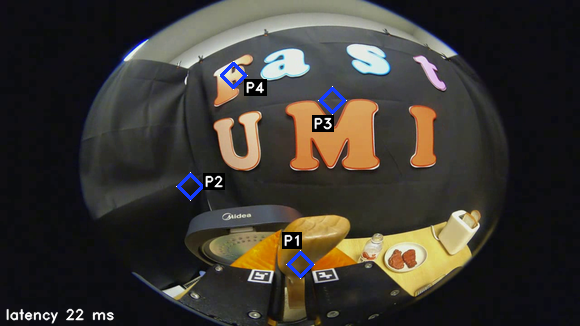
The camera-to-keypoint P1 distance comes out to 69 mm.
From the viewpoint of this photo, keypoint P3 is 486 mm away.
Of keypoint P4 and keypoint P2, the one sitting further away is keypoint P2.
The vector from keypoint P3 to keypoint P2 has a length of 905 mm.
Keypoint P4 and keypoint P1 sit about 861 mm from each other.
